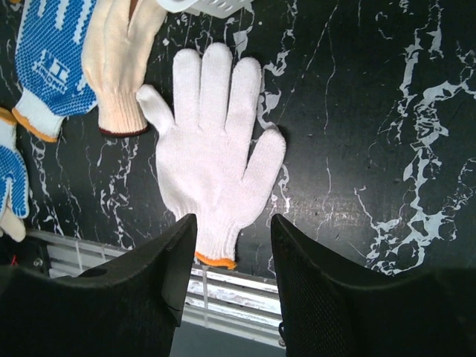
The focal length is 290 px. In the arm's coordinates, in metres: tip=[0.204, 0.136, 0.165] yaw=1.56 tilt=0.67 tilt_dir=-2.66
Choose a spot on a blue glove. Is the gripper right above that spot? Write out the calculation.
Blue glove: at (13, 178)
Going straight down, the gripper lands at: (290, 160)
Offset right in the picture ≈ -0.401 m
Offset up in the picture ≈ -0.055 m
Picture right, in the arm's axes = (cos(yaw), sin(yaw)) = (cos(1.56), sin(1.56)) = (0.011, 1.000)
Picture up, in the arm's axes = (-sin(yaw), cos(yaw)) = (-1.000, 0.011)
Move = offset right × picture right + offset up × picture up = -0.401 × (0.011, 1.000) + (-0.055) × (-1.000, 0.011) = (0.051, -0.402) m
Goal = tip + move = (0.204, 0.136) + (0.051, -0.402) = (0.255, -0.266) m
Distance to move = √(0.051² + (-0.402)²) = 0.405 m
Lined up (within 0.02 m)? 0.405 ≥ 0.02, so no
